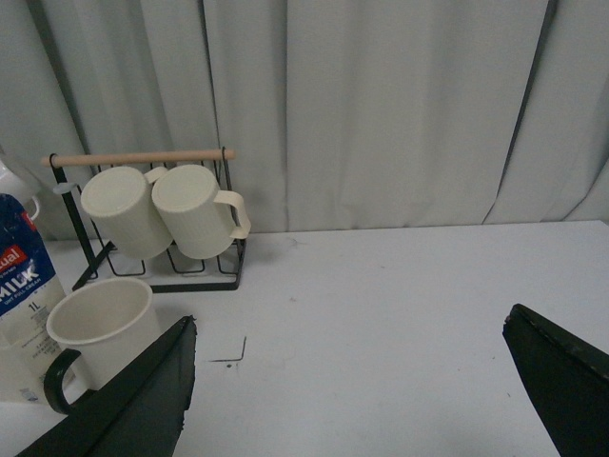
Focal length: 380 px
please estimate depth for the milk at (24, 296)
329 mm

From the camera, how far is the point at (101, 150)?
550 mm

The milk at (24, 296) to the point at (186, 428), how far?
187 mm

Who is nearer to the camera, the point at (471, 307) or the point at (277, 400)?
The point at (277, 400)

